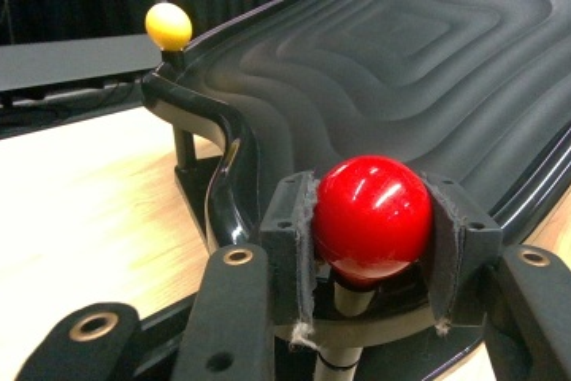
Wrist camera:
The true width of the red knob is 3.3 centimeters.
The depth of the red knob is 8.3 centimeters.
